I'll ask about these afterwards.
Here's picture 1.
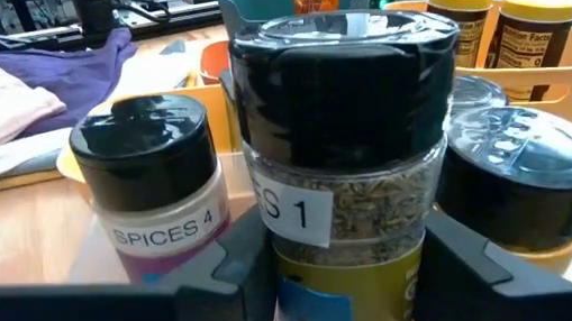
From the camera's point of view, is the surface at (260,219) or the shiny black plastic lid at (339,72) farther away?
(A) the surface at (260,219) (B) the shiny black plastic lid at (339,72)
A
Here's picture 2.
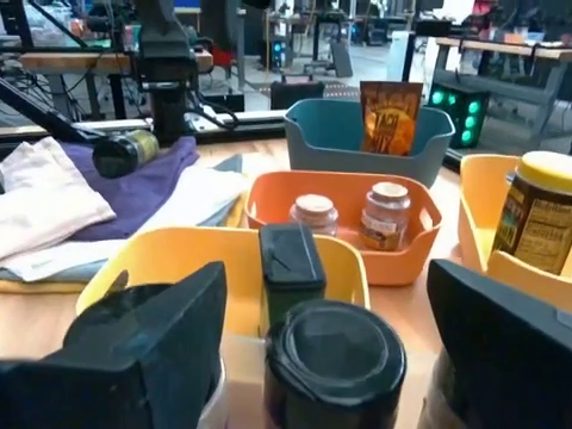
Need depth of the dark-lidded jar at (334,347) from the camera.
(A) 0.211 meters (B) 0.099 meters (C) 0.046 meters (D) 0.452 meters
B
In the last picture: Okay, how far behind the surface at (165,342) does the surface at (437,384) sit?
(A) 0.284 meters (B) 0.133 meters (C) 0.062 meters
C
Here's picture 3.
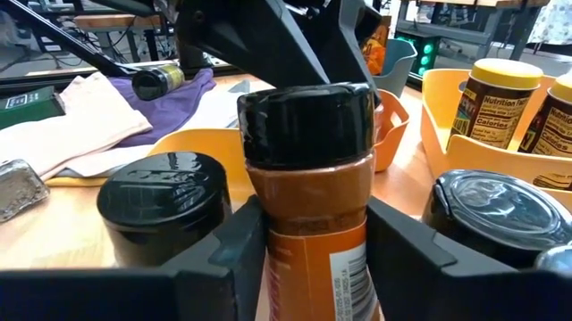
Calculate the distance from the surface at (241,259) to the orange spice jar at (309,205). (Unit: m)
0.027 meters
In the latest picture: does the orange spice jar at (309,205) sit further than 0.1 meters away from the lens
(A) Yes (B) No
B
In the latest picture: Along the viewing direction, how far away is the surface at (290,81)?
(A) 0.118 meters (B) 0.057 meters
A
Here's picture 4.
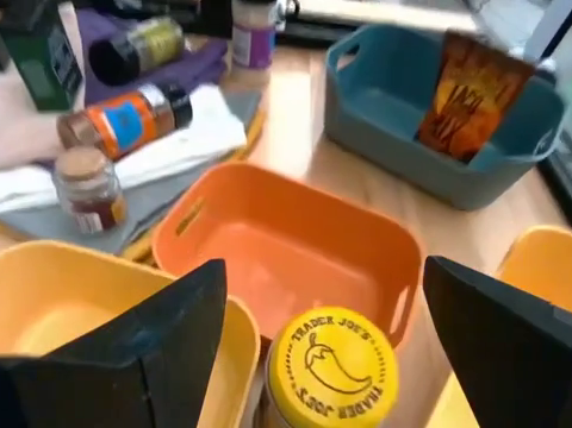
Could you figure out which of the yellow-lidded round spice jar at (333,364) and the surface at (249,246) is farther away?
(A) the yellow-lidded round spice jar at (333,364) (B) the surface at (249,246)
B
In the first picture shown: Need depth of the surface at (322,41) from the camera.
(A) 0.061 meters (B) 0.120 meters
A
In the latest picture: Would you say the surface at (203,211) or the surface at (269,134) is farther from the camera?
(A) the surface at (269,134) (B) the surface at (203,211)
A
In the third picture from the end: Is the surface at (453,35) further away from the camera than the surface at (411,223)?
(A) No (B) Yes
B
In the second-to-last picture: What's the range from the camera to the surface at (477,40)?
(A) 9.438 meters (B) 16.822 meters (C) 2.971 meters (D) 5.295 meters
C
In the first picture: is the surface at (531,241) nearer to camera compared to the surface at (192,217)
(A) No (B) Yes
B
